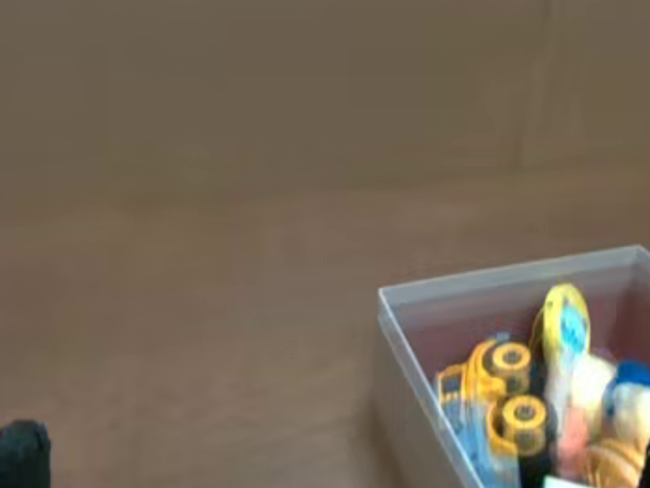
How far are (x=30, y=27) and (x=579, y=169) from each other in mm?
580

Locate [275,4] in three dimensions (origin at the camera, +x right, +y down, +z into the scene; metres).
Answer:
(-0.044, -0.214, 0.543)

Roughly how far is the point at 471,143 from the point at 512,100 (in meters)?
0.06

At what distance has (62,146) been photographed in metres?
0.58

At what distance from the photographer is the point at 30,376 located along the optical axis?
1.419 feet

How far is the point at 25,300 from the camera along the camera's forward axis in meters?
0.50

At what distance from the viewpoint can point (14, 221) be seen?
60.3cm

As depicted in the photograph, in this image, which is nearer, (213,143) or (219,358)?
(219,358)

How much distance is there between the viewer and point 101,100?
1.835 ft

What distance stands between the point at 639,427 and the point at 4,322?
0.45 metres

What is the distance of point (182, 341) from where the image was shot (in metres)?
0.46

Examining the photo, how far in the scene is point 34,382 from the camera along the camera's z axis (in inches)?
16.82

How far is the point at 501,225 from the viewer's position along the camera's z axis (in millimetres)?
591

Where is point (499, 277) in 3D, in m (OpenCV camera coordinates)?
(0.112, 0.021, 0.386)

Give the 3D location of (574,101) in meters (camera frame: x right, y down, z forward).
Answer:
(0.277, -0.158, 0.658)

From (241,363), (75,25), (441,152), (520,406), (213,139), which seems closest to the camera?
(520,406)

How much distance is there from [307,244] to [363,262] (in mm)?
60

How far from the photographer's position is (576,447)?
0.35m

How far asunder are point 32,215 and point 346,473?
1.378 feet

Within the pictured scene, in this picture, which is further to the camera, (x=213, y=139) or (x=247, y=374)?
(x=213, y=139)

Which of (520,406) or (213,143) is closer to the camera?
(520,406)

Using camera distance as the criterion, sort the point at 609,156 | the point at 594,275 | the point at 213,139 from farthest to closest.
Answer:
1. the point at 609,156
2. the point at 213,139
3. the point at 594,275

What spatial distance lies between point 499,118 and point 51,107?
44.7cm
